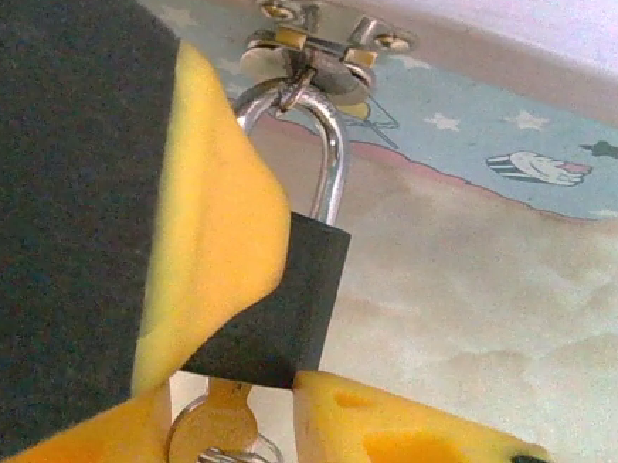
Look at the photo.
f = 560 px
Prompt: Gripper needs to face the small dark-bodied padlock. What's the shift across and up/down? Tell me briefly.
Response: 0.006 metres right and 0.010 metres up in the tool frame.

